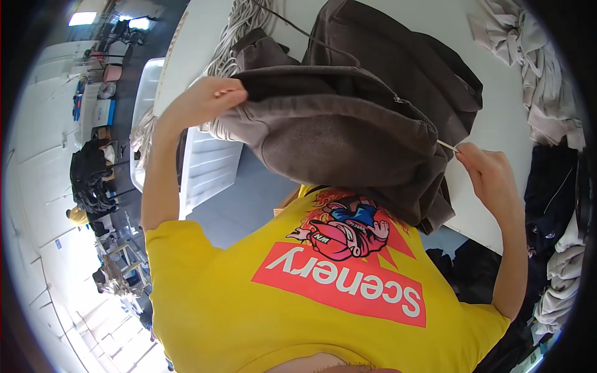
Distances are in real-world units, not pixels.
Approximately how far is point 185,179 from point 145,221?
0.698 metres

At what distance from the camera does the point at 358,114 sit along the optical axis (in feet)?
0.680

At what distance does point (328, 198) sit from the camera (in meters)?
0.339

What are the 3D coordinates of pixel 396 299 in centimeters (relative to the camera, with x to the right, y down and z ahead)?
(11.1, 11.9, 17.3)

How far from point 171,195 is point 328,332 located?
0.961ft

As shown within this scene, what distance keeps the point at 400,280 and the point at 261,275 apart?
0.170 meters

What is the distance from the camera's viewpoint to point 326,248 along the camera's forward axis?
0.754 feet

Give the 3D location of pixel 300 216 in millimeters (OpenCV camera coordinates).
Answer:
(3, 34, 302)

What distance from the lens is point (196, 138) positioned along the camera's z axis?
800 millimetres

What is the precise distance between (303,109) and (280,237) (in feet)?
0.573

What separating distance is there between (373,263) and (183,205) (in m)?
1.012

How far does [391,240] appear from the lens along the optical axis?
258 mm

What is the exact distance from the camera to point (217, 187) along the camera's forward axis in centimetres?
130.6

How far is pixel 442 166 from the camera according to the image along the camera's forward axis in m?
0.250

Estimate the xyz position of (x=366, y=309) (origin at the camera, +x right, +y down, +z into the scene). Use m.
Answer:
(0.072, 0.120, 0.166)

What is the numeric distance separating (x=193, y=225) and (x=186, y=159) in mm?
669

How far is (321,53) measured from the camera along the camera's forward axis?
1.086 ft

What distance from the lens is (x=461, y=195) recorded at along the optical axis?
1.147 feet
